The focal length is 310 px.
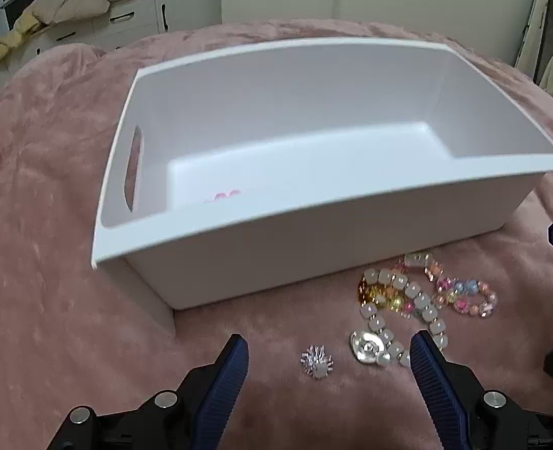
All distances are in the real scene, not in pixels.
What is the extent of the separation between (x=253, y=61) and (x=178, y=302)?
191mm

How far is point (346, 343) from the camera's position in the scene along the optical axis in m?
0.18

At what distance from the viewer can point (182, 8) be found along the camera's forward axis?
1.13 metres

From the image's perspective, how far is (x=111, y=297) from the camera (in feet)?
0.65

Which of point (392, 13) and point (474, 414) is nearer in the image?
point (474, 414)

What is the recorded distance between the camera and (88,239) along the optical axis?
22.8 cm

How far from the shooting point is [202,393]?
7.8cm

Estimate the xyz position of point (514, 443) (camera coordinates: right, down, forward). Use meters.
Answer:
(0.053, 0.050, 0.043)

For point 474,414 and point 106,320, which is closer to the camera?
point 474,414

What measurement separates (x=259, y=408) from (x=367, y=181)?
0.14 m

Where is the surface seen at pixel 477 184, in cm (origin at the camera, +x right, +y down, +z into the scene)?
(11.4, -2.6, 15.3)

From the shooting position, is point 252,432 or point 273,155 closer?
point 252,432

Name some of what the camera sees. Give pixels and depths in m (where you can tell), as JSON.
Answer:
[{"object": "white box", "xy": [323, 255], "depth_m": 0.183}, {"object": "pink bead bracelet", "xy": [221, 196]}, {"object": "pink blanket", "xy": [43, 316]}, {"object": "silver charm", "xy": [367, 346], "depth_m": 0.178}, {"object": "sparkly stud", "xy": [316, 362], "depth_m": 0.175}, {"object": "pale bead bracelet", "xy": [420, 306]}]

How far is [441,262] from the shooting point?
0.21 meters

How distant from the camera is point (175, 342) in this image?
7.33 inches

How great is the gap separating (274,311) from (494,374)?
15.6cm

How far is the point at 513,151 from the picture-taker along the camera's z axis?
7.84 inches

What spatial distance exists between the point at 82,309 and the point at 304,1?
1.09 m
